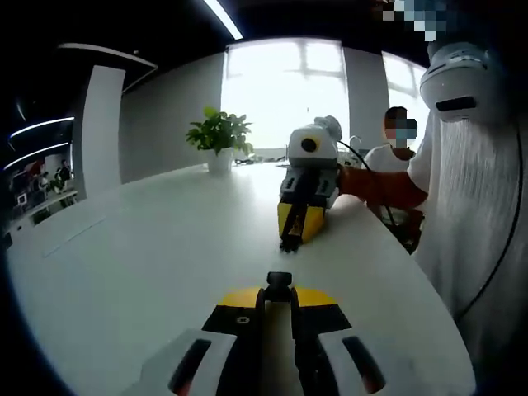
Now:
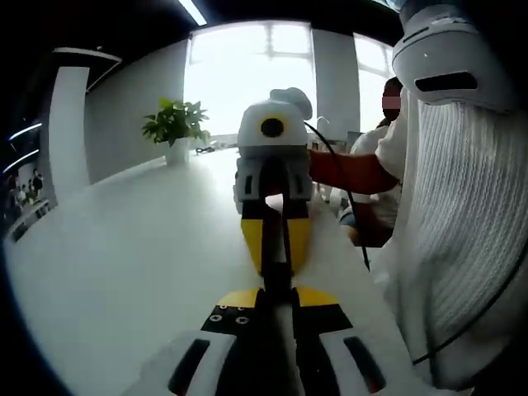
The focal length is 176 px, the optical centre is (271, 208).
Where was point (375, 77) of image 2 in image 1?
[404, 96]
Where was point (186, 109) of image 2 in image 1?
[231, 120]
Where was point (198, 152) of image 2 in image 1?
[237, 163]
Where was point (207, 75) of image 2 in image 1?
[244, 89]
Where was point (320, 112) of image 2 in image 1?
[353, 131]
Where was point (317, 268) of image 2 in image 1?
[369, 253]
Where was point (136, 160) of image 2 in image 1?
[171, 166]
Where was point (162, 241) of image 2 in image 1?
[231, 229]
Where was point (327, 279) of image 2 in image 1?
[378, 260]
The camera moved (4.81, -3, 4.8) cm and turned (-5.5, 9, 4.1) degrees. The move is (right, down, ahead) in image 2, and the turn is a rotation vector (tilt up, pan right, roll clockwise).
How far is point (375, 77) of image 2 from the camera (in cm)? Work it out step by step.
Same point in image 1: (404, 96)
Lens distortion: too large to triangulate
Depth: about 160.8 cm
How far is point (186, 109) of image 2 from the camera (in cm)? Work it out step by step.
Same point in image 1: (231, 120)
Lens distortion: too large to triangulate
Depth: about 69.9 cm
